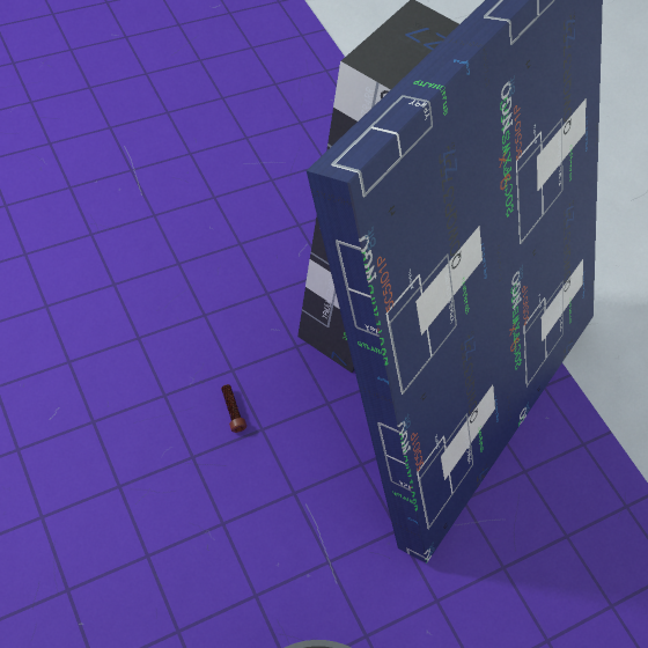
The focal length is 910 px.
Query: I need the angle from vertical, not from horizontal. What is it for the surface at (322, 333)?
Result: ~0 degrees.
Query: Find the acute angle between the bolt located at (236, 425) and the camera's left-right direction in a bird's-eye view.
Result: ~71 degrees.
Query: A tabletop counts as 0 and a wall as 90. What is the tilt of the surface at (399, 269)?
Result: ~69 degrees.
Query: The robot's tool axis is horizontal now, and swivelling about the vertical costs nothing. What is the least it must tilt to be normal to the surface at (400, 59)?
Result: ~90 degrees.
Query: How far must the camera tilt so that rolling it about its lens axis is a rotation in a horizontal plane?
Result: ~34 degrees.
